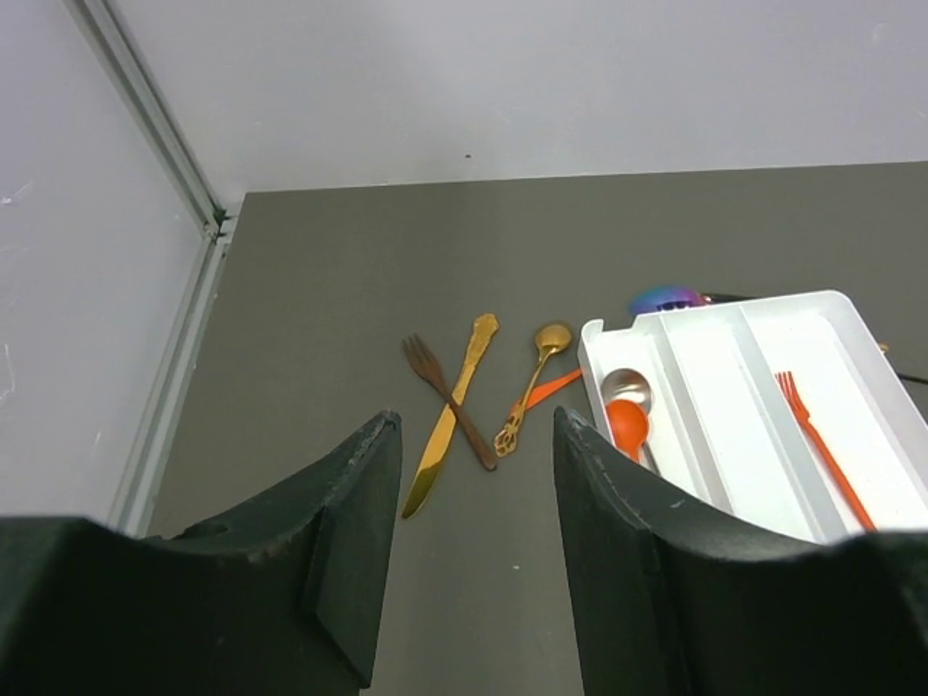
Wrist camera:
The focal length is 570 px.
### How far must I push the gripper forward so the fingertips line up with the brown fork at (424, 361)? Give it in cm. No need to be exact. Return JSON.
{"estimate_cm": 27}

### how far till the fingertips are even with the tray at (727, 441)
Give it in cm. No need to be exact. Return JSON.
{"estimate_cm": 18}

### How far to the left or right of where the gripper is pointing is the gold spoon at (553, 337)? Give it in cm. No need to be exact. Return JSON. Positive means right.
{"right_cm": 8}

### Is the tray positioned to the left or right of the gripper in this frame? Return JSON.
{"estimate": "right"}

